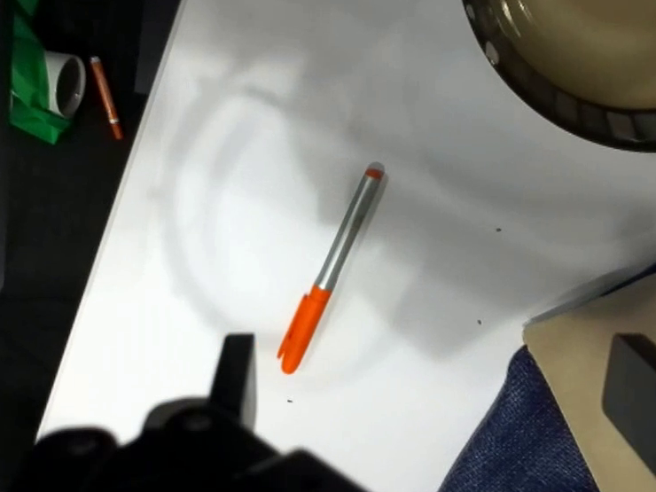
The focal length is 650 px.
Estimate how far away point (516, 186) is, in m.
0.37
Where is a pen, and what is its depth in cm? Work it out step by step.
Pixel: (299, 333)
Edge pixels: (283, 369), (378, 163)
Size in pixels = sqrt((378 - 283)**2 + (369 - 163)**2) = 227 px
Physical size ~ 13.9 cm
Depth = focal length * physical size / size in pixels = 650 * 13.9 / 227 = 39.8 cm
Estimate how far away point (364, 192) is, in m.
0.37
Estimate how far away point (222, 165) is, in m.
0.36
